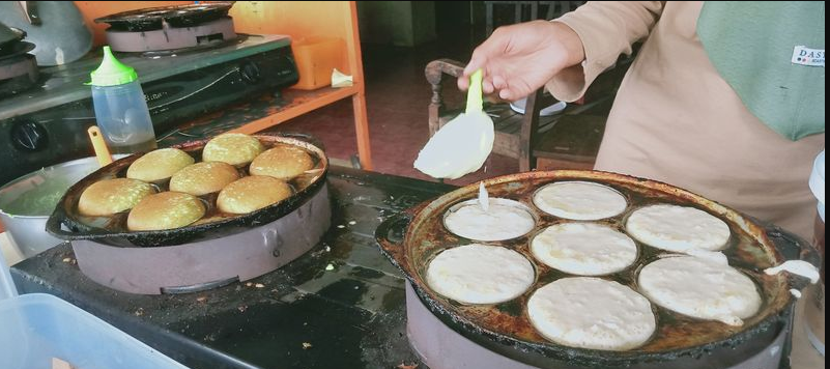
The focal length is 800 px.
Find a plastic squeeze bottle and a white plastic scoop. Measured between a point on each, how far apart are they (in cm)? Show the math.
Plastic squeeze bottle: pixel (121, 107), depth ≈ 111.5 cm
White plastic scoop: pixel (460, 140), depth ≈ 85.6 cm
Difference across the image ≈ 46.3 cm
Depth difference = 111.5 - 85.6 = 25.9 cm
Distance = √(difference across the image² + depth difference²) = √(46.3² + 25.9²) = 53.1 cm
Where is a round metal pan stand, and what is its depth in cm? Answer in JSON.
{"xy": [208, 255], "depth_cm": 84.1}
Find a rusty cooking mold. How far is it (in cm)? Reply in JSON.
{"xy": [200, 228], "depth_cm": 80.9}
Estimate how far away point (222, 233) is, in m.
0.840
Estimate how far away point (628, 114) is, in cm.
107.9
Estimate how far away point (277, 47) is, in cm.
153.3
